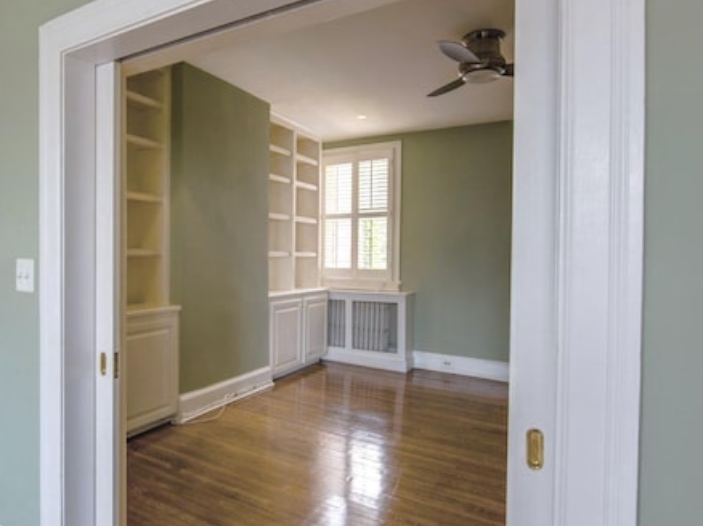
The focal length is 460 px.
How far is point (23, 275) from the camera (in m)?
1.797
